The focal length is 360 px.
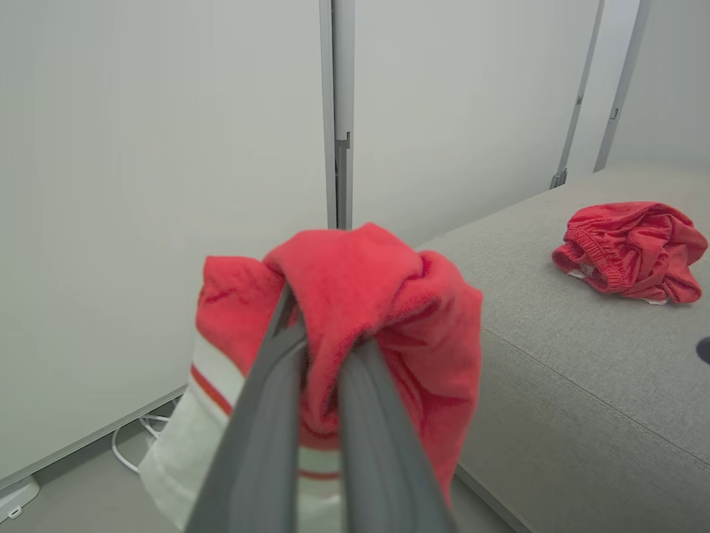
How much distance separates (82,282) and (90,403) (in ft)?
0.756

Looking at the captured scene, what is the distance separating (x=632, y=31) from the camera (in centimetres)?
114.3

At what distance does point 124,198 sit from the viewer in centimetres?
50.3

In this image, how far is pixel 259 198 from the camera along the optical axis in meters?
0.655

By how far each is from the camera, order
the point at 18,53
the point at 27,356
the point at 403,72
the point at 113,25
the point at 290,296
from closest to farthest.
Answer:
the point at 290,296 < the point at 18,53 < the point at 113,25 < the point at 27,356 < the point at 403,72

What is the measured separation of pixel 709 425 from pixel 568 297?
0.591 feet

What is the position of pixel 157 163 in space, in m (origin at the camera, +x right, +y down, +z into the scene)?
(-0.297, -0.156, 0.516)

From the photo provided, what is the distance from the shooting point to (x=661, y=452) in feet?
1.100

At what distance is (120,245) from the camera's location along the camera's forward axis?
52.3 centimetres

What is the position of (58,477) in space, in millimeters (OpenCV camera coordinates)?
(-541, 389, 608)

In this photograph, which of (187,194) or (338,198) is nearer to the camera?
(187,194)

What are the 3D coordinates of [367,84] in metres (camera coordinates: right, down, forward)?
(0.026, -0.367, 0.716)

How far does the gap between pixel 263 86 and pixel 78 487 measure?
774mm

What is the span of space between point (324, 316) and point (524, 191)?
1.445 m

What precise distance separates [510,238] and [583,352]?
9.74 inches

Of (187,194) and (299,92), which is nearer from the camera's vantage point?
(187,194)

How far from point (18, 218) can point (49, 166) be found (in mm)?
79

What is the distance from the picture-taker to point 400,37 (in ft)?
2.356

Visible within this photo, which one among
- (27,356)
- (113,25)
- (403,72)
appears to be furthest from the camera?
(403,72)

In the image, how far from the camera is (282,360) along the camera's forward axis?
0.233ft

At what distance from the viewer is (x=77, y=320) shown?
52.1 cm

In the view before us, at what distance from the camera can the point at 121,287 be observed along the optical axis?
549 mm
